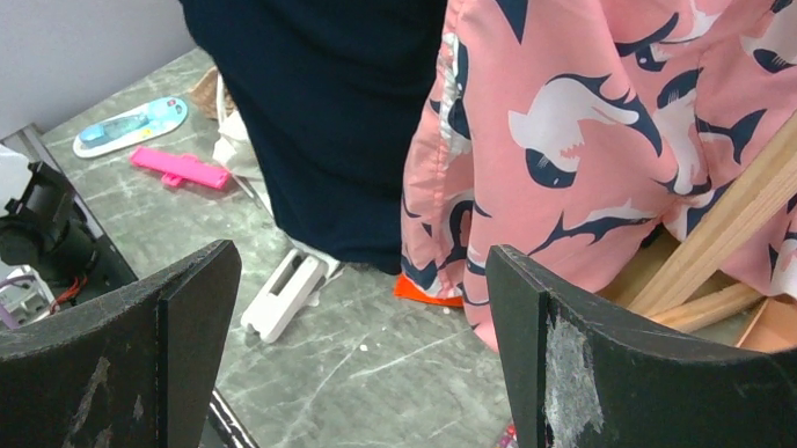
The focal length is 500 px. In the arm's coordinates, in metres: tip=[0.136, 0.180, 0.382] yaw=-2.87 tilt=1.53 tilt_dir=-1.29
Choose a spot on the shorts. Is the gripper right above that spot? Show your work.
Shorts: at (334, 67)
Spot straight below the gripper: below the image
Gap right in the image ≈ -0.039 m
Gap up in the image ≈ 0.217 m
Image right, in the arm's axes = (cos(yaw), sin(yaw)) = (cos(-2.87), sin(-2.87)) = (-0.963, -0.268)
Image up, in the arm's axes = (-sin(yaw), cos(yaw)) = (0.268, -0.963)
Move = gap right * image right + gap up * image up = -0.039 * (-0.963, -0.268) + 0.217 * (0.268, -0.963) = (0.096, -0.199) m
New position = tip + move = (0.136, 0.180) + (0.096, -0.199) = (0.232, -0.019) m
Length of the move = sqrt(0.096^2 + (-0.199)^2) = 0.221 m
Lined up (within 0.02 m)? 0.221 >= 0.02, so no
